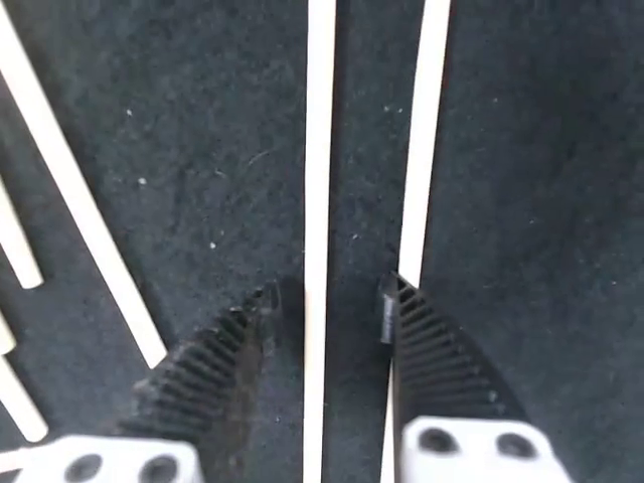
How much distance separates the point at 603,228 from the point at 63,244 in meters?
0.143

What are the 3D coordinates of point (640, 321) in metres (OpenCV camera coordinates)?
(0.098, 0.026, 0.138)

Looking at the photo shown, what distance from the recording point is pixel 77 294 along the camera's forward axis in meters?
0.123

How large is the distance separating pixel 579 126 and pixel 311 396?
0.347 feet

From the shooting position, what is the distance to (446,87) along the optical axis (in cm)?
10.9

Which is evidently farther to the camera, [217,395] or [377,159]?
[377,159]

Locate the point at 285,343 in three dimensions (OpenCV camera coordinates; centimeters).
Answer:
(-0.9, 3.2, 13.3)

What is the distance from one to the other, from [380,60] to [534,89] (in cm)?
3.8

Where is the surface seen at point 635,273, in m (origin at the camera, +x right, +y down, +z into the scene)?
(0.091, 0.011, 0.131)

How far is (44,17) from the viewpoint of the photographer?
0.098 metres

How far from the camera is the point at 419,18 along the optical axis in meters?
0.103

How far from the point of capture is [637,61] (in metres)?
0.109

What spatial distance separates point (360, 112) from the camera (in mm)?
110

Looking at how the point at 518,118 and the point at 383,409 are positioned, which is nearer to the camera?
the point at 518,118

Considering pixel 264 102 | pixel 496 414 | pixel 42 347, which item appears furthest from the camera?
pixel 42 347

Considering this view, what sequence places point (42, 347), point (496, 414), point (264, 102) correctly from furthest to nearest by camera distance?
1. point (42, 347)
2. point (264, 102)
3. point (496, 414)

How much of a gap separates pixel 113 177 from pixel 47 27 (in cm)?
3.5

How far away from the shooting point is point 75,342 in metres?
0.128

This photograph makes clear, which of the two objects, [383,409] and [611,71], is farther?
[383,409]

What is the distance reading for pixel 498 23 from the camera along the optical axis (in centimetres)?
10.5

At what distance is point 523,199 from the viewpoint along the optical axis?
121 mm

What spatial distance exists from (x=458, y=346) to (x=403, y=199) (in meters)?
0.039

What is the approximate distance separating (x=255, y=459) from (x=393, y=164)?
105mm
